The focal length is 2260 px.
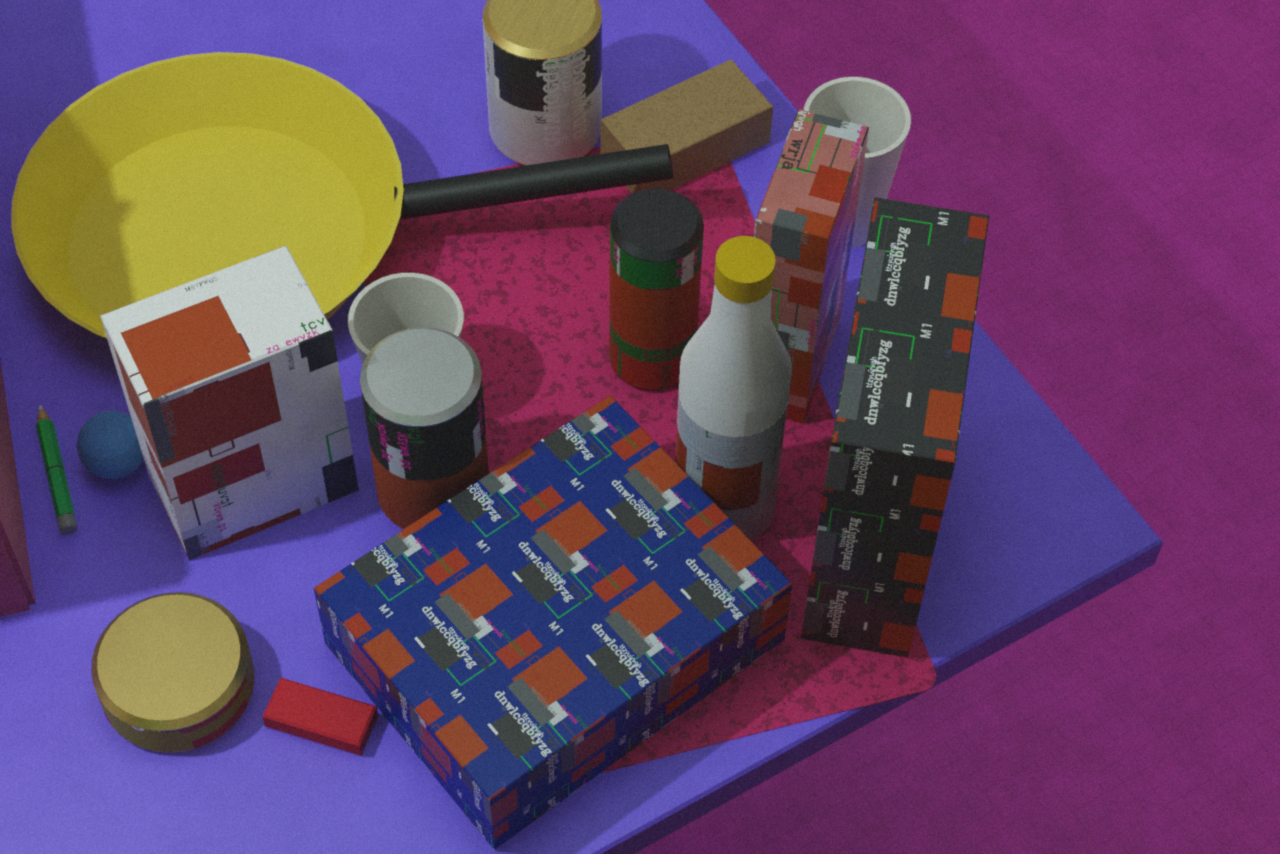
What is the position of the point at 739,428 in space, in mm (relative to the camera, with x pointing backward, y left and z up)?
(-1207, -53, -1)

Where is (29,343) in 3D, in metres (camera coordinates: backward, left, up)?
(-1.383, 0.374, 0.051)

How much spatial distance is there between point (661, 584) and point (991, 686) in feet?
3.53

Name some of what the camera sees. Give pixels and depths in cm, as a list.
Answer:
- block [320, 716]: 122.9 cm
- box [235, 400]: 120.2 cm

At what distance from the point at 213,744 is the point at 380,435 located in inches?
7.57

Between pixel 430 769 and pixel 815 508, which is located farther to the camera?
pixel 815 508

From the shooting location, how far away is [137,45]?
152.3cm

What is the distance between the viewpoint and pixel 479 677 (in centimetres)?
118.7

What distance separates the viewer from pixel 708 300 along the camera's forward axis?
1.41 meters

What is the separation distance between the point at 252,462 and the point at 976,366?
1.462 feet

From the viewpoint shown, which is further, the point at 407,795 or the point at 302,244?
the point at 302,244

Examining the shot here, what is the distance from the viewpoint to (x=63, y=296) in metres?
1.37

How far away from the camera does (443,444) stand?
123.0 cm

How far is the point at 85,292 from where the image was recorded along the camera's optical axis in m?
1.40

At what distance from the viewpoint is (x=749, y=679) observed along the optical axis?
1.26m

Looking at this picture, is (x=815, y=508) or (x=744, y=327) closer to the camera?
(x=744, y=327)

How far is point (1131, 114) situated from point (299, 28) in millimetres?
1384

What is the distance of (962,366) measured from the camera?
1.13 meters
